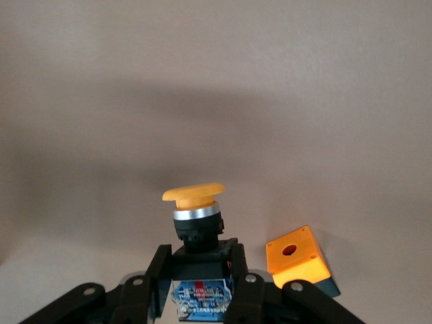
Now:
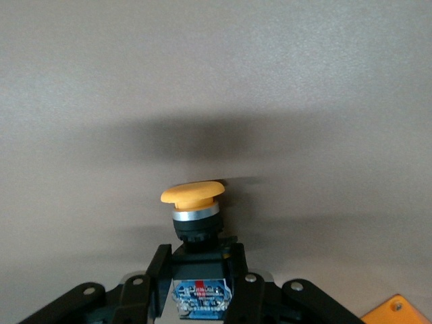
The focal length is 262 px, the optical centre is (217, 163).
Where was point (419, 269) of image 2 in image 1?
[320, 215]
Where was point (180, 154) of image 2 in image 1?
[233, 140]
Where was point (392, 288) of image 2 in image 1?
[307, 221]
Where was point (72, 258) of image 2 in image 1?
[159, 176]
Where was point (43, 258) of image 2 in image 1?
[142, 172]
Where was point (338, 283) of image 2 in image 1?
[286, 215]
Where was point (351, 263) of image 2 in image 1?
[294, 207]
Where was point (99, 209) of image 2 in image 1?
[183, 155]
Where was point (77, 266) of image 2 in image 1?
[160, 181]
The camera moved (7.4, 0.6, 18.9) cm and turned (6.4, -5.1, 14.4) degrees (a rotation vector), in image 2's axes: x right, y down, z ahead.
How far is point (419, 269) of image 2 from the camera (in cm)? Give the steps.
Match in image 1: (320, 215)
Lens distortion: small
Without the rotation = (320, 215) rotated by (-6.4, 5.1, -14.4) degrees = (365, 216)
Parallax in x = 365 - 419 = -54 px
Pixels from centre = 365 - 217 = 148 px
Depth = (focal length · move right - pixels from centre · move ahead) / parallax = (262 · 7.4 - 148 · 18.9) / (-54) = (1938.8 - 2797.2) / (-54) = -858.4 / (-54) = 15.9 cm
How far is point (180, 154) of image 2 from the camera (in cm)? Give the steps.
Match in image 1: (233, 140)
Lens distortion: small
Without the rotation = (233, 140) rotated by (-6.4, 5.1, -14.4) degrees = (254, 163)
Parallax in x = 254 - 180 = 74 px
Pixels from centre = 254 - 217 = 37 px
Depth = (focal length · move right - pixels from centre · move ahead) / parallax = (262 · 7.4 - 37 · 18.9) / 74 = (1938.8 - 699.3) / 74 = 1239.5 / 74 = 16.8 cm
